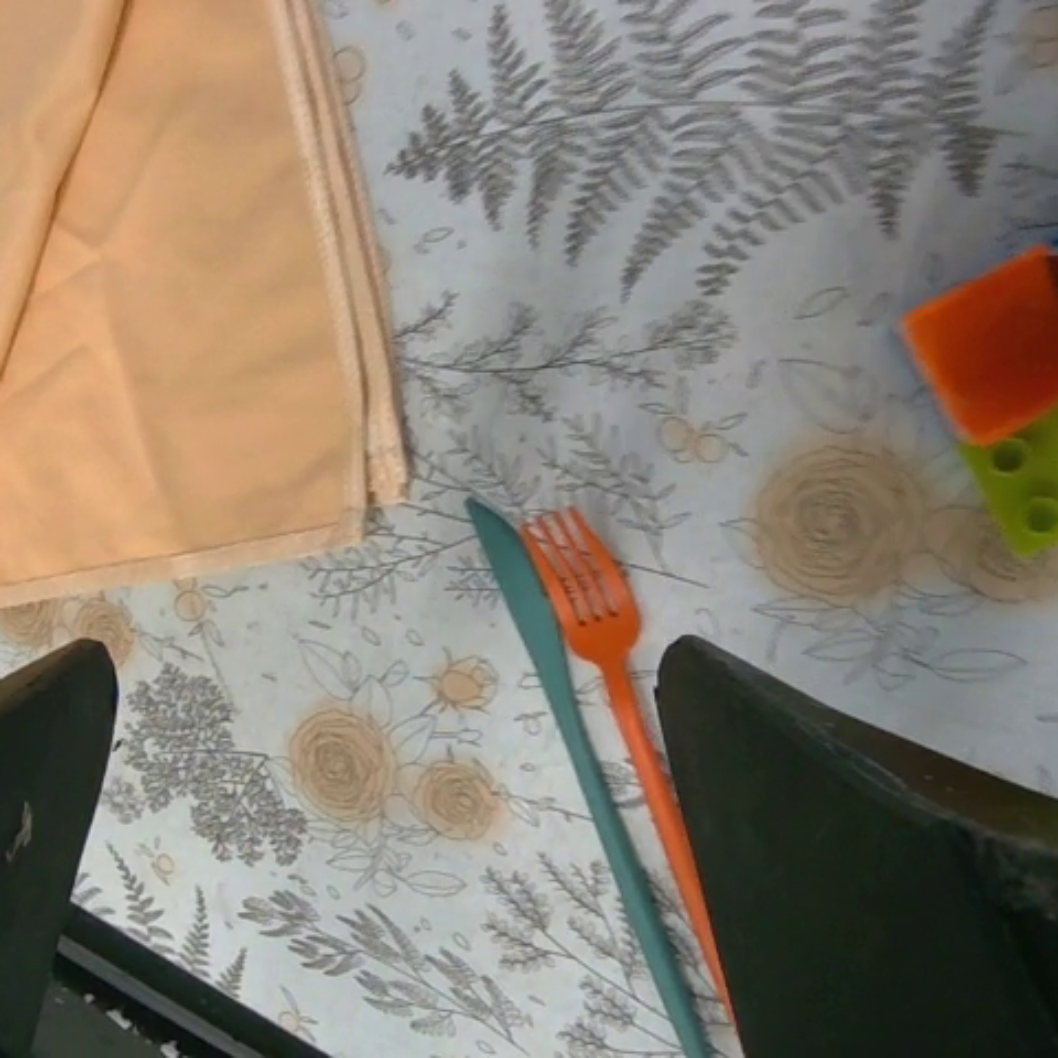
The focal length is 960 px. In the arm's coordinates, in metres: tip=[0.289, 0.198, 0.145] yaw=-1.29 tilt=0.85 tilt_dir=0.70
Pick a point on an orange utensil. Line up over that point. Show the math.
Orange utensil: at (585, 583)
Spot straight below the gripper: (593, 550)
Gap right in the picture ≈ -0.003 m
Gap up in the picture ≈ -0.010 m
Picture right, in the arm's axes = (cos(yaw), sin(yaw)) = (cos(-1.29), sin(-1.29)) = (0.277, -0.961)
Picture up, in the arm's axes = (-sin(yaw), cos(yaw)) = (0.961, 0.277)
Move = gap right × picture right + gap up × picture up = -0.003 × (0.277, -0.961) + (-0.010) × (0.961, 0.277) = (-0.010, 0.000) m
New position = tip + move = (0.289, 0.198) + (-0.010, 0.000) = (0.279, 0.198) m
Distance to move = √((-0.010)² + 0.000²) = 0.010 m
Lined up before the move (within 0.02 m)? 0.010 < 0.02, so yes
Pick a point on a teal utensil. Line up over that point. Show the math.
Teal utensil: at (521, 589)
Spot straight below the gripper: (593, 550)
Gap right in the picture ≈ -0.022 m
Gap up in the picture ≈ -0.014 m
Picture right, in the arm's axes = (cos(yaw), sin(yaw)) = (cos(-1.29), sin(-1.29)) = (0.277, -0.961)
Picture up, in the arm's axes = (-sin(yaw), cos(yaw)) = (0.961, 0.277)
Move = gap right × picture right + gap up × picture up = -0.022 × (0.277, -0.961) + (-0.014) × (0.961, 0.277) = (-0.020, 0.017) m
New position = tip + move = (0.289, 0.198) + (-0.020, 0.017) = (0.269, 0.215) m
Distance to move = √((-0.020)² + 0.017²) = 0.026 m
Lined up before the move (within 0.02 m)? 0.026 ≥ 0.02, so no
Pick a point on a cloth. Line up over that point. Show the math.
Cloth: at (91, 386)
Spot straight below the gripper: (593, 550)
Gap right in the picture ≈ -0.182 m
Gap up in the picture ≈ 0.051 m
Picture right, in the arm's axes = (cos(yaw), sin(yaw)) = (cos(-1.29), sin(-1.29)) = (0.277, -0.961)
Picture up, in the arm's axes = (-sin(yaw), cos(yaw)) = (0.961, 0.277)
Move = gap right × picture right + gap up × picture up = -0.182 × (0.277, -0.961) + 0.051 × (0.961, 0.277) = (-0.001, 0.189) m
New position = tip + move = (0.289, 0.198) + (-0.001, 0.189) = (0.288, 0.387) m
Distance to move = √((-0.001)² + 0.189²) = 0.189 m
Lined up before the move (within 0.02 m)? 0.189 ≥ 0.02, so no
